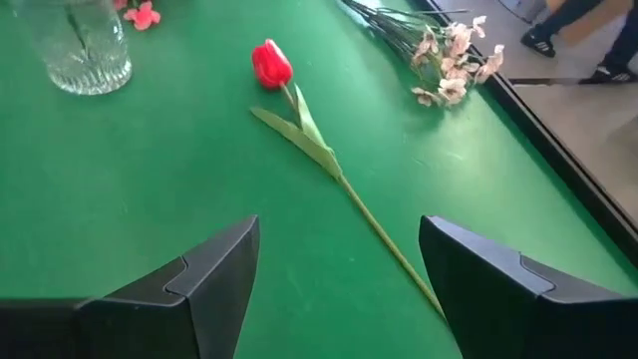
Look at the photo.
Q: Give the depth of the spot at (514,40) relative to the camera. Give it in centimeters. Don't use digits.
A: Two hundred fifty-five centimetres.
Q: Give the depth of the spot at (143,323) relative to the camera. Give it in centimeters. Don't use digits.
A: Four centimetres.
Q: Give the depth of the spot at (85,258) relative to the camera. Give it in centimeters. Don't use digits.
A: Twenty centimetres.
Q: Give the depth of the spot at (572,43) relative to the camera. Give it in centimeters. Don't use digits.
A: Two hundred seventy-four centimetres.
Q: Give the depth of the spot at (137,61) relative to the camera. Give it in centimeters. Don't use digits.
A: Thirty-one centimetres.
